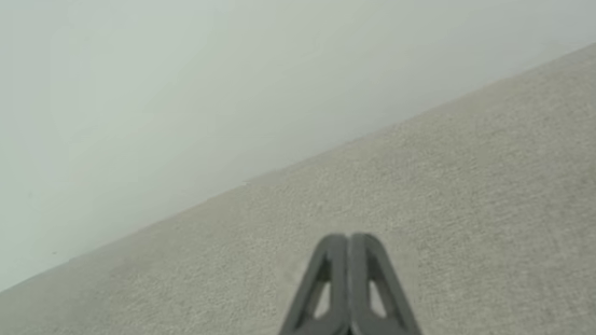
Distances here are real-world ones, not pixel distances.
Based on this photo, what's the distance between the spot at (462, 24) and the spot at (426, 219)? My estimate is 35.6 cm.
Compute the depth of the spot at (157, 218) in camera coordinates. Roughly 85.0 cm from the viewpoint.
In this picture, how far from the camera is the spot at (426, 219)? It's 32.8 cm away.
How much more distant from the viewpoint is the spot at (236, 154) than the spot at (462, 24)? My estimate is 15.0 cm.
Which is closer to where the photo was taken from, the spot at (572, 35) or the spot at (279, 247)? Going with the spot at (279, 247).
